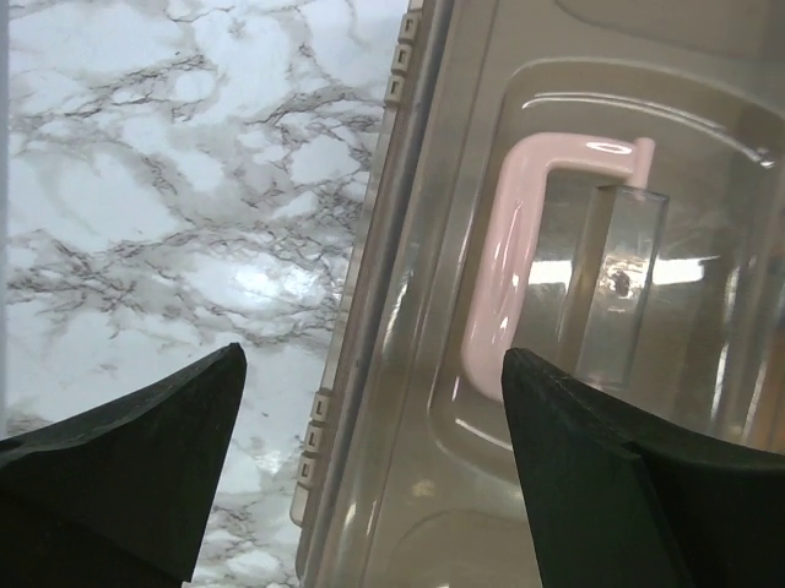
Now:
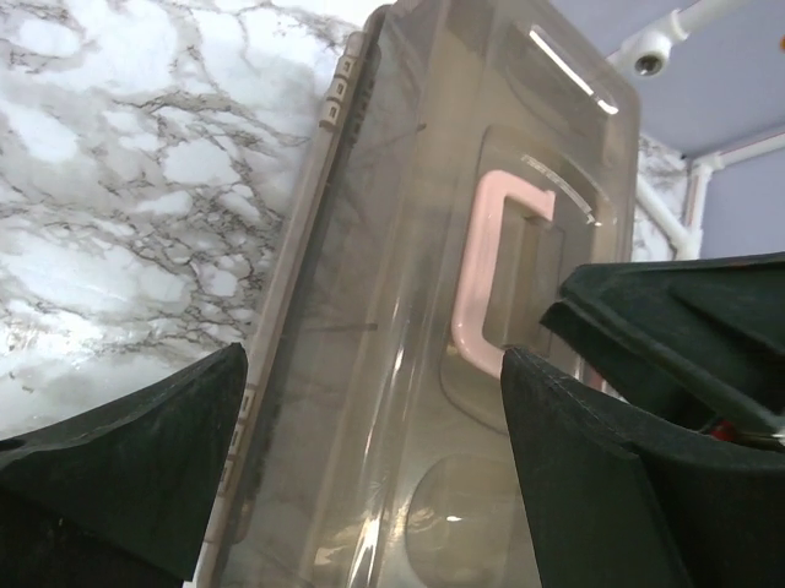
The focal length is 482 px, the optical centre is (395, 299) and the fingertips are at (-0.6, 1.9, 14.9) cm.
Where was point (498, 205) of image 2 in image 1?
[535, 184]
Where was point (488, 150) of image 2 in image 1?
[524, 109]
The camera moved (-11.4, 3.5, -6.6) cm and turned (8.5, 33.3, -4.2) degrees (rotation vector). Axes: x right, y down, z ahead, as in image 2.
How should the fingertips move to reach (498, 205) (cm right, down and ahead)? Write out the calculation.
In image 1: (535, 184)
Lens distortion: small
With the camera's turn undone = (535, 184) rotated by (-8.5, -33.3, 4.2) degrees = (252, 259)
Parallax in x = 252 − 498 = -246 px
Pixels from centre = 252 − 395 = -143 px
Depth = (focal length × move right − pixels from centre × move ahead) ÷ parallax = (482 × (-11.4) − (-143) × (-6.6)) ÷ (-246) = (-5494.8 − 943.8) ÷ (-246) = -6438.6 ÷ (-246) = 26.2 cm
Right of the camera = (x − centre x) × depth ÷ focal length = (498 − 395) × 26.2 ÷ 482 = 5.6 cm
Down from the camera = (y − centre y) × depth ÷ focal length = (205 − 299) × 26.2 ÷ 482 = -5.1 cm
Offset = (right, down, depth) − fingertips = (5.6, -5.1, 26.2) − (-0.6, 1.9, 14.9) = (6.2, -7.0, 11.3) cm
Is that point where the fingertips would close? no
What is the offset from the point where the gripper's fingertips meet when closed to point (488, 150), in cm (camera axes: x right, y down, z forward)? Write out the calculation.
In image 1: (524, 109)
Lens distortion: small
With the camera's turn undone = (524, 109) rotated by (-8.5, -33.3, 4.2) degrees = (247, 187)
Parallax in x = 247 − 488 = -241 px
Pixels from centre = 247 − 395 = -148 px
Depth = (focal length × move right − pixels from centre × move ahead) ÷ parallax = (482 × (-11.4) − (-148) × (-6.6)) ÷ (-241) = (-5494.8 − 976.8) ÷ (-241) = -6471.6 ÷ (-241) = 26.9 cm
Right of the camera = (x − centre x) × depth ÷ focal length = (488 − 395) × 26.9 ÷ 482 = 5.2 cm
Down from the camera = (y − centre y) × depth ÷ focal length = (150 − 299) × 26.9 ÷ 482 = -8.3 cm
Offset = (right, down, depth) − fingertips = (5.2, -8.3, 26.9) − (-0.6, 1.9, 14.9) = (5.8, -10.2, 12.0) cm
Is that point where the fingertips would close? no
